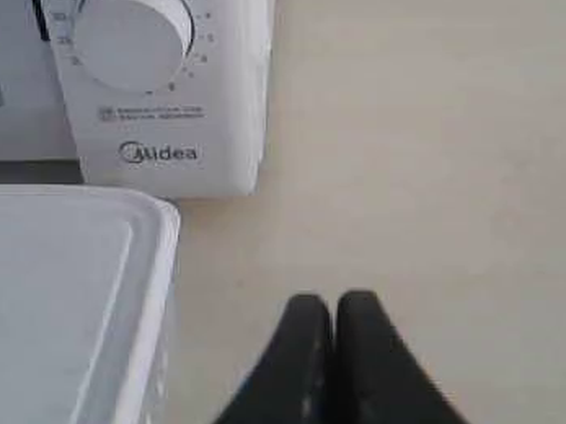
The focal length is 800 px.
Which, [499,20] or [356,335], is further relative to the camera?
[499,20]

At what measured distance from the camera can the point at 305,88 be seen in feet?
1.63

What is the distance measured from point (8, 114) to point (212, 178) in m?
0.11

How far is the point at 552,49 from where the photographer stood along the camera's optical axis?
51.9 cm

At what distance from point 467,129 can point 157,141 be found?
0.18 m

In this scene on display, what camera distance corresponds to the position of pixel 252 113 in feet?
1.22

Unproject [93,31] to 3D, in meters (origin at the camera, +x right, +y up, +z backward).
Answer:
(-0.074, 0.071, -0.316)

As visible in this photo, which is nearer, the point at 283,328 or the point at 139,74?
the point at 283,328

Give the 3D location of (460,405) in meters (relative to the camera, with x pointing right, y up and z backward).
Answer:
(0.067, -0.073, -0.309)

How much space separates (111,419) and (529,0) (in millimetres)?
457

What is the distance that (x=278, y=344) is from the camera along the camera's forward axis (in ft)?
0.33

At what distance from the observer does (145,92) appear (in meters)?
0.33

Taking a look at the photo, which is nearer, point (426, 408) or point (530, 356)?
point (426, 408)

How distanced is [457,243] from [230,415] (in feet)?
1.01

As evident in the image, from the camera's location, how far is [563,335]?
332 millimetres

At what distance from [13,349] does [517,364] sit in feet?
0.61

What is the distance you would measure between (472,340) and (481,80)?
213mm

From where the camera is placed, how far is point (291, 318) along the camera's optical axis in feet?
0.34

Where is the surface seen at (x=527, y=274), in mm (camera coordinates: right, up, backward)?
(110, -28, -361)

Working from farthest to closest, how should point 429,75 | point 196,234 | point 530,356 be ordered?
point 429,75
point 196,234
point 530,356

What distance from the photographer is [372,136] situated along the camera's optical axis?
452mm

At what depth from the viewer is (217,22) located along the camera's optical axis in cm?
32.8

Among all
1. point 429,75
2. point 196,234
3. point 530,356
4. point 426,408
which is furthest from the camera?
point 429,75
